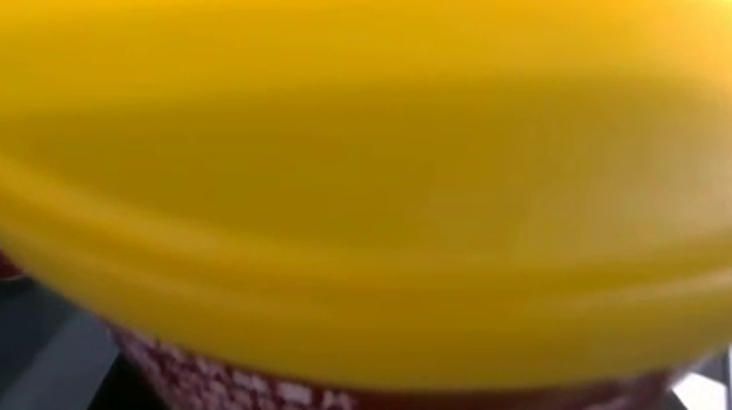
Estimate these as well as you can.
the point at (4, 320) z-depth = 32 cm.
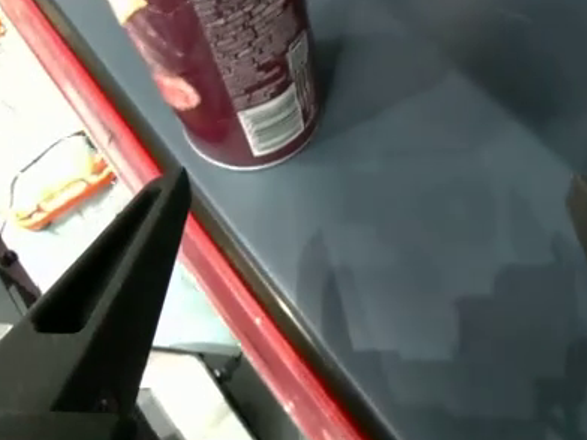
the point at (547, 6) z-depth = 24 cm.
